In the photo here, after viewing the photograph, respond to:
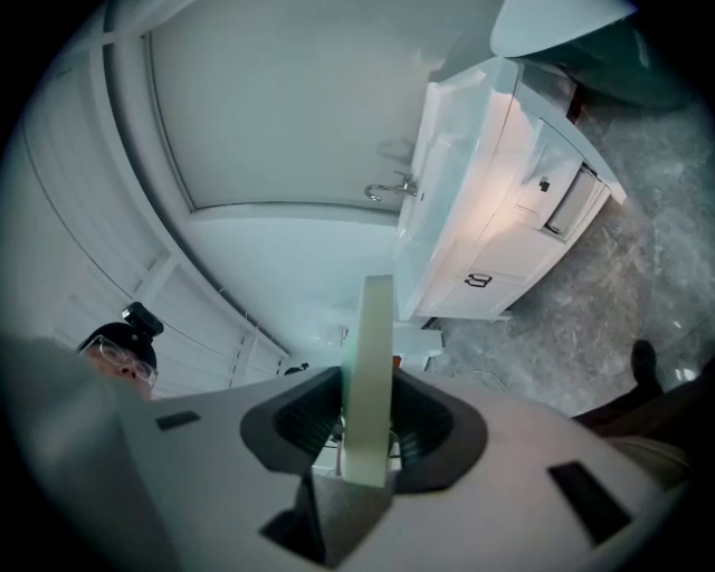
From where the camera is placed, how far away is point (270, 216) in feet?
3.313

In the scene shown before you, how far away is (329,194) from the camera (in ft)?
3.324

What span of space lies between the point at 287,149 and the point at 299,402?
45.92 inches

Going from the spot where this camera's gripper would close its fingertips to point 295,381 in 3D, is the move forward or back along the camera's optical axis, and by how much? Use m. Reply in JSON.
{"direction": "back", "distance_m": 0.025}

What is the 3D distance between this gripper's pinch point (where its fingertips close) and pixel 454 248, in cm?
54.2

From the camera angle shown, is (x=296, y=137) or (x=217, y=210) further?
(x=217, y=210)

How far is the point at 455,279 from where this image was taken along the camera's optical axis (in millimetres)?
643

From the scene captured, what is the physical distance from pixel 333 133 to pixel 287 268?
1091 millimetres

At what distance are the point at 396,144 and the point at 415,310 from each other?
876 millimetres

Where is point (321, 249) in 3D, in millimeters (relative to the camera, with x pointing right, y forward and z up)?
(-294, 1213, 255)

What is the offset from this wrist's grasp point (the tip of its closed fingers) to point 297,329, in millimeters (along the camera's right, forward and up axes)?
(-1042, 2545, -689)

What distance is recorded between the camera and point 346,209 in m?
1.065

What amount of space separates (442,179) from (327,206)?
733 mm

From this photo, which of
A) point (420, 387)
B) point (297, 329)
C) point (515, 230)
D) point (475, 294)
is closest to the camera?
point (420, 387)

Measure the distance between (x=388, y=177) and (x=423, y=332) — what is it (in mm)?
1640

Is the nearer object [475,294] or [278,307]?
[475,294]

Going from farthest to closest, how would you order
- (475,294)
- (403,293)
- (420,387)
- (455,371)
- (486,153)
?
(455,371) → (403,293) → (475,294) → (486,153) → (420,387)

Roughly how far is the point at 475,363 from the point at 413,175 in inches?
56.87

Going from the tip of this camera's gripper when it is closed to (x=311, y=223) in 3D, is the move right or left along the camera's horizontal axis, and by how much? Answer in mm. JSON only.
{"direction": "left", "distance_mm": 316}

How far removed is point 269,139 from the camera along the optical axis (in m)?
0.723

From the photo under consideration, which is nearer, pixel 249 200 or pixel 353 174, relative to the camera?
pixel 353 174

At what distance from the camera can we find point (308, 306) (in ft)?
6.483

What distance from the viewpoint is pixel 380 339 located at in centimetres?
10.0

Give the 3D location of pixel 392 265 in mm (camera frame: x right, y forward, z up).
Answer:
(245, 1293, 147)

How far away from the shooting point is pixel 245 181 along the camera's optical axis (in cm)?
92.6

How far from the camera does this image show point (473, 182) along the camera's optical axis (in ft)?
1.113

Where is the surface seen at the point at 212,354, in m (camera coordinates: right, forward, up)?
(-2.045, 1.787, -0.973)
